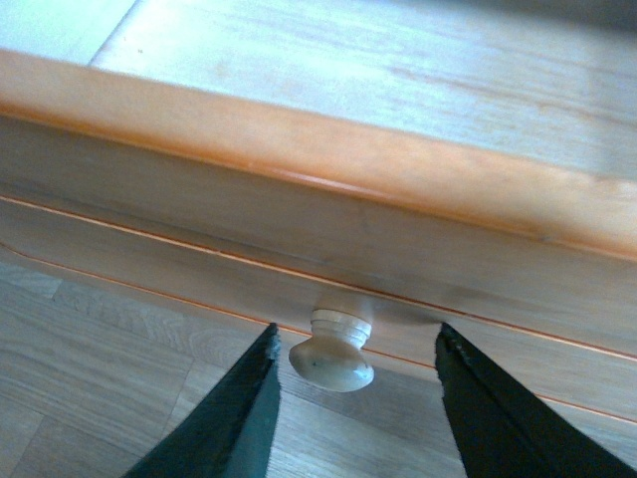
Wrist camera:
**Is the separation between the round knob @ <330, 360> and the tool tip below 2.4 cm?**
yes

